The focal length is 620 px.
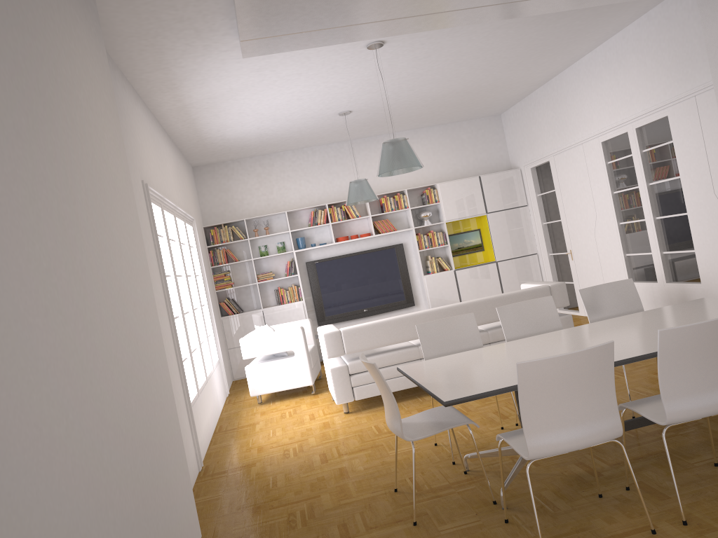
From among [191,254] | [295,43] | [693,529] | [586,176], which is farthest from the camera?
[586,176]

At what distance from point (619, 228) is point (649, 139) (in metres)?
1.33

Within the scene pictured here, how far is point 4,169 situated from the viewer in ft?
6.34

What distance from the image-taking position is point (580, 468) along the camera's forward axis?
377 centimetres

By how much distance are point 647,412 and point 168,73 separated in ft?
15.5

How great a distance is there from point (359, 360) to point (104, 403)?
12.9ft

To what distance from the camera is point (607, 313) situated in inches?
195

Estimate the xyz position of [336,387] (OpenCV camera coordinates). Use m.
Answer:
(-0.23, 1.30, 6.18)

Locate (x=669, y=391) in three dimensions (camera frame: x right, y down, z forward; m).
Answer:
(1.47, 0.64, 2.94)

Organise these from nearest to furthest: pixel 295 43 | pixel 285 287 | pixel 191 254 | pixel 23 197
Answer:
pixel 23 197
pixel 295 43
pixel 191 254
pixel 285 287

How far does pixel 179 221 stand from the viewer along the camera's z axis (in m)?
7.46

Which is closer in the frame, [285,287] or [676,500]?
[676,500]

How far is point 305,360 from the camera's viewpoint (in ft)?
24.5

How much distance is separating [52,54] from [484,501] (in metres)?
3.21

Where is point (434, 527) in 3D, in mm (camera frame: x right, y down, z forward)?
(411, 1480, 3389)

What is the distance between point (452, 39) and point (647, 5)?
2076mm

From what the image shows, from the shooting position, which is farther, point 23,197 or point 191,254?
point 191,254

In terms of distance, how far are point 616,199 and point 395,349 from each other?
3741 millimetres

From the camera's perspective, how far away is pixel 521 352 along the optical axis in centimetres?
398

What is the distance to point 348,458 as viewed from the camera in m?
4.85

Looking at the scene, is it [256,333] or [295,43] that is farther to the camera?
[256,333]

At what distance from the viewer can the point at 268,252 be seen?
10165 mm

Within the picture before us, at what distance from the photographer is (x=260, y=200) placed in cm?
1029
